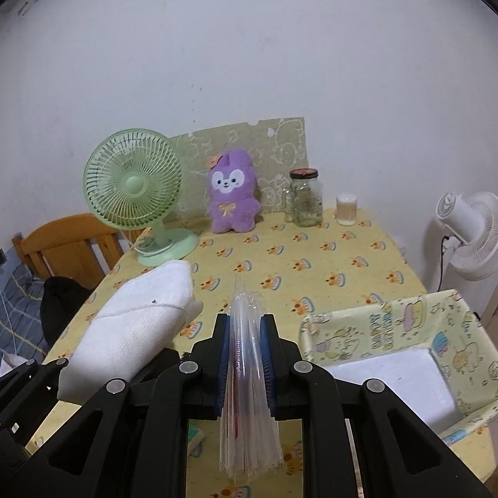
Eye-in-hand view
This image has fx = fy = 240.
> Which direction, right or left from the camera's perspective, does the purple plush toy travel if someone pushes it directly toward the green desk fan?
Left.
> Which way should the green desk fan be pushed to move it toward the nearest side edge of the photo, right or left?
Left.
> Would the camera flash's light be stronger by the time it reached the green desk fan than at the purple plush toy?
Yes.
